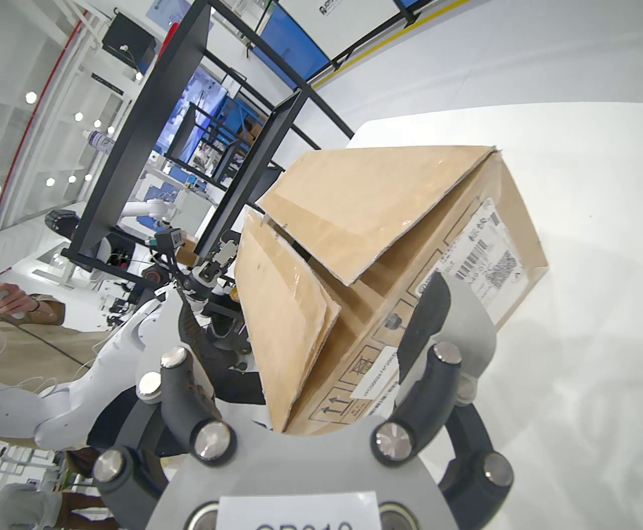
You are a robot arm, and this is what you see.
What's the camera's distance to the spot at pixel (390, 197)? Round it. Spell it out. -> Sixteen centimetres.
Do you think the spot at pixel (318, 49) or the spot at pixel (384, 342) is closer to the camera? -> The spot at pixel (384, 342).
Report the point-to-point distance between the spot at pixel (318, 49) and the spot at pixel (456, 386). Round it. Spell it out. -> Four hundred two centimetres.
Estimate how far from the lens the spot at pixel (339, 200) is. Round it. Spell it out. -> Twenty centimetres.
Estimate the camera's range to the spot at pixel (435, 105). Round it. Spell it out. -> One hundred thirty-nine centimetres.
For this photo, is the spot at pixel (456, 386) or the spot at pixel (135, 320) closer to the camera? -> The spot at pixel (456, 386).
